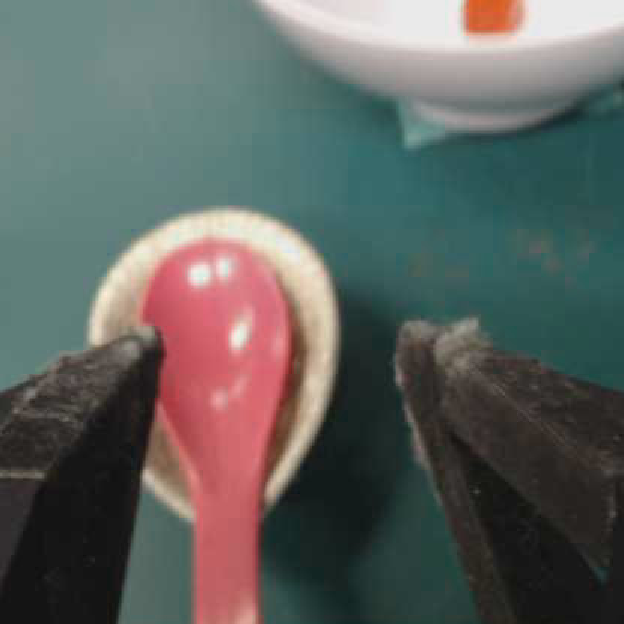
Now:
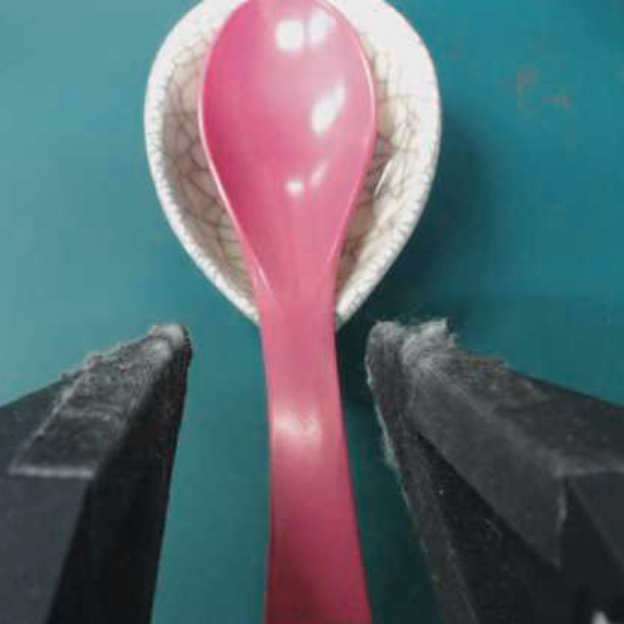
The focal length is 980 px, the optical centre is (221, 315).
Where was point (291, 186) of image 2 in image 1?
[215, 399]
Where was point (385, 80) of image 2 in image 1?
[289, 292]
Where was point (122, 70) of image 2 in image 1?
[83, 315]
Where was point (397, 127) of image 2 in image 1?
[303, 330]
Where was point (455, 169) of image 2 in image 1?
[373, 352]
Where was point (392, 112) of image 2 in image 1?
[298, 318]
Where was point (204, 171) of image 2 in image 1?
hidden
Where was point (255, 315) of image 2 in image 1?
[189, 513]
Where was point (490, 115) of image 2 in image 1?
[397, 299]
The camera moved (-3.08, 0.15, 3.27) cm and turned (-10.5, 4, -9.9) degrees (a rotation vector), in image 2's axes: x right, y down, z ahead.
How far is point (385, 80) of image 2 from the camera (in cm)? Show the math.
Same point in image 1: (289, 292)
Lens distortion: small
Corrected for the turn = (289, 292) rotated by (10.5, -4, 9.9) degrees = (240, 117)
Parallax in x = 240 − 385 = -145 px
Pixels from centre = 240 − 221 = 19 px
Depth = (focal length × move right − pixels from centre × move ahead) ÷ parallax = (980 × (-3.08) − 19 × 3.27) ÷ (-145) = (-3018.4 − 62.13) ÷ (-145) = -3080.53 ÷ (-145) = 21.2 cm
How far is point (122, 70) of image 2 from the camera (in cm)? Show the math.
Same point in image 1: (83, 315)
Lens distortion: small
Corrected for the turn = (83, 315) rotated by (10.5, -4, 9.9) degrees = (27, 102)
Parallax in x = 27 − 122 = -95 px
Pixels from centre = 27 − 221 = -194 px
Depth = (focal length × move right − pixels from centre × move ahead) ÷ parallax = (980 × (-3.08) − (-194) × 3.27) ÷ (-95) = (-3018.4 − (-634.38)) ÷ (-95) = -2384.02 ÷ (-95) = 25.1 cm
